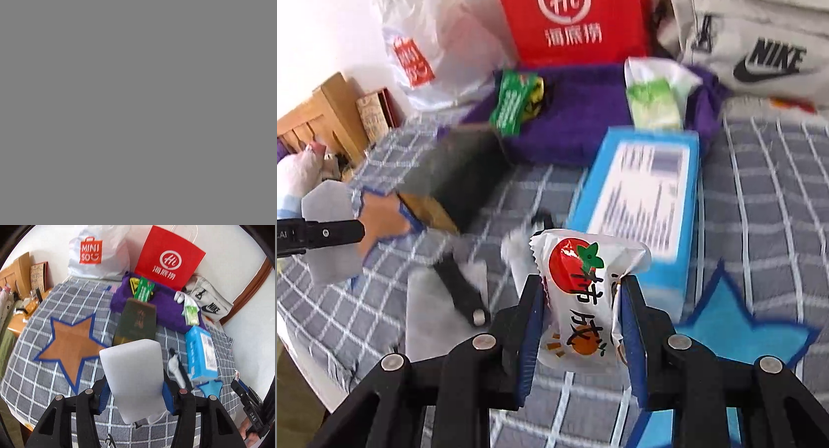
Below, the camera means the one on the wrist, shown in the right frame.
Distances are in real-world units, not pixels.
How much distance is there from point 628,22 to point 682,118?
18.6 cm

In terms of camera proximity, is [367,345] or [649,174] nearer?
[649,174]

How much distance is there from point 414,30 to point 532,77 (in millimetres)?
227

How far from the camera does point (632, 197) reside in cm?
22.3

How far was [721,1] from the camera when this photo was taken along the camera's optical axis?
29.5cm

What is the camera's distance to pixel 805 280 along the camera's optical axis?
180 mm

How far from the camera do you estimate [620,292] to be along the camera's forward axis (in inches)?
4.42

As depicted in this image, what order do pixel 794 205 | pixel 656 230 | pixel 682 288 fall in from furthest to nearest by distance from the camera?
pixel 794 205
pixel 656 230
pixel 682 288

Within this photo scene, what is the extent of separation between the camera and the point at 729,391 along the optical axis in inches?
2.33

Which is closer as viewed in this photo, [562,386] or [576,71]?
[562,386]

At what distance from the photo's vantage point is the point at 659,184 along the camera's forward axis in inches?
8.83

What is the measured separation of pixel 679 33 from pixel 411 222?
1.535ft

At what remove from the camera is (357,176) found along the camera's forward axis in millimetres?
483

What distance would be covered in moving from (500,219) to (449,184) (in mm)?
66

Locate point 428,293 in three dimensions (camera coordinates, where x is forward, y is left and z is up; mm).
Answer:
(284, 125, -70)

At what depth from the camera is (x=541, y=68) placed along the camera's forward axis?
1.593 ft

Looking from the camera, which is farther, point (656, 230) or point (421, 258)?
point (421, 258)

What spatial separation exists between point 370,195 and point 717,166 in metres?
0.494

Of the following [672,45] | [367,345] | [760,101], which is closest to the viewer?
[367,345]

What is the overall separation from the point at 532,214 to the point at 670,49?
34.3 centimetres

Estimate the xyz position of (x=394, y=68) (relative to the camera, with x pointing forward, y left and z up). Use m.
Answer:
(0.511, 0.336, 0.311)

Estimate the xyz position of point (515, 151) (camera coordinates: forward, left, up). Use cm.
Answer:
(36.3, 4.7, 8.7)

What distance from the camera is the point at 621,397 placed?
186 millimetres
